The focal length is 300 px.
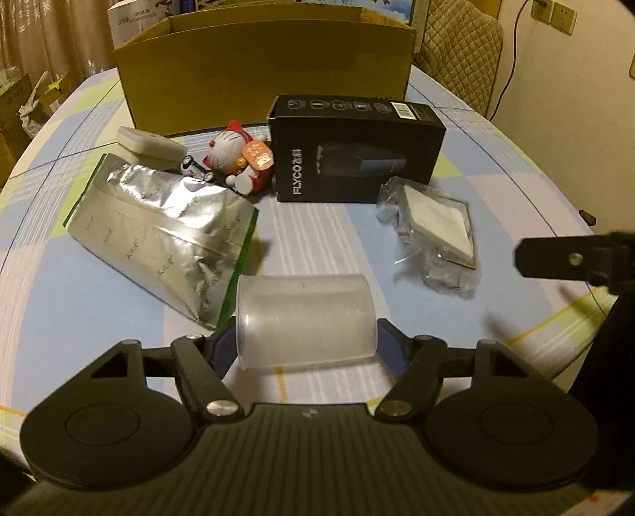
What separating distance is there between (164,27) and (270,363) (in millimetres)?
480

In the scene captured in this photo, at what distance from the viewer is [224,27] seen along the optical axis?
220 mm

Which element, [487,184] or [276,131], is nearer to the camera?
[276,131]

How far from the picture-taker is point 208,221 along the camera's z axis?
0.169m

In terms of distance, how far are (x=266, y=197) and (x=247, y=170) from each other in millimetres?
28

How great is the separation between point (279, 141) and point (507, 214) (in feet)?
0.747

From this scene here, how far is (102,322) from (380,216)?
0.225 meters

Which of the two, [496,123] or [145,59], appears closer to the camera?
[145,59]

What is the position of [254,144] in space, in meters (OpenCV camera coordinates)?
(-0.045, -0.087, 0.229)

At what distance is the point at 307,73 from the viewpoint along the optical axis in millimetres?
278

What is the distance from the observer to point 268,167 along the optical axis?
0.735 feet

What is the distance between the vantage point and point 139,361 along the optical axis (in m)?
0.076

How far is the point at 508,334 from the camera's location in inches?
6.74

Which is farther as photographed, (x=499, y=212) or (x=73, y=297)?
(x=499, y=212)

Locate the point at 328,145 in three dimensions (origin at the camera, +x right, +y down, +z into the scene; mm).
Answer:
(14, -75, 201)

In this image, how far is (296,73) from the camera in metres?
0.277

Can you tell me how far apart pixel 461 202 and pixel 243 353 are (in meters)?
0.193

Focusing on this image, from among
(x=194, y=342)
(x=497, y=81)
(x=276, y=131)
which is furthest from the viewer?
(x=497, y=81)

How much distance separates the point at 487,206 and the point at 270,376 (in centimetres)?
24.9

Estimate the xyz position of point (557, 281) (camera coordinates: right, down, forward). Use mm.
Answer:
(226, 27, 199)

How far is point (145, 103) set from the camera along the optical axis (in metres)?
0.269

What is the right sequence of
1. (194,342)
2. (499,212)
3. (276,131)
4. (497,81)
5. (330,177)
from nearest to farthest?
(194,342), (276,131), (330,177), (499,212), (497,81)

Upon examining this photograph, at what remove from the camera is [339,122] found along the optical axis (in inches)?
7.37
